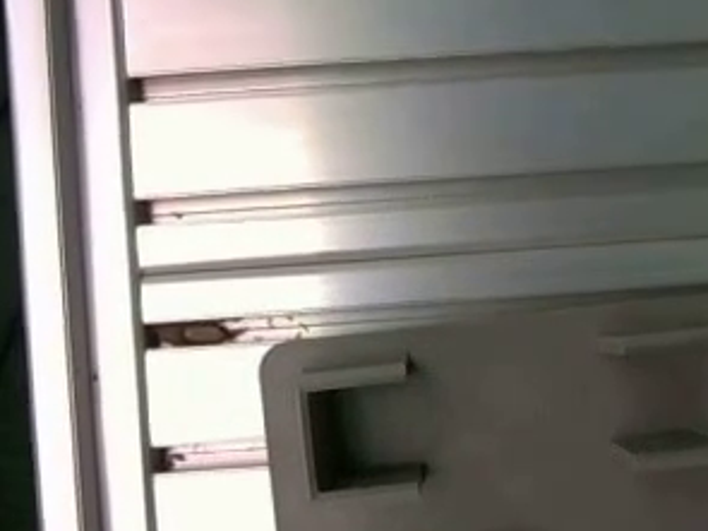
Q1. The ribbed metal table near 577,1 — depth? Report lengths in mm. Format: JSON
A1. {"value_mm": 308}

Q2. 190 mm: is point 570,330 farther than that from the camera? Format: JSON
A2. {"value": true}

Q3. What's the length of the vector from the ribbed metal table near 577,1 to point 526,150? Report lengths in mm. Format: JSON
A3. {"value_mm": 52}

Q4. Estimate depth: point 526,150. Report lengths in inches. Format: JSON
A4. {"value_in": 12.1}

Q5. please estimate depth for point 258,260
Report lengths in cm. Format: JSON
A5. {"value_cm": 31.3}

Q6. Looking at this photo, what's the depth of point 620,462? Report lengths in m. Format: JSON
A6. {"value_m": 0.292}

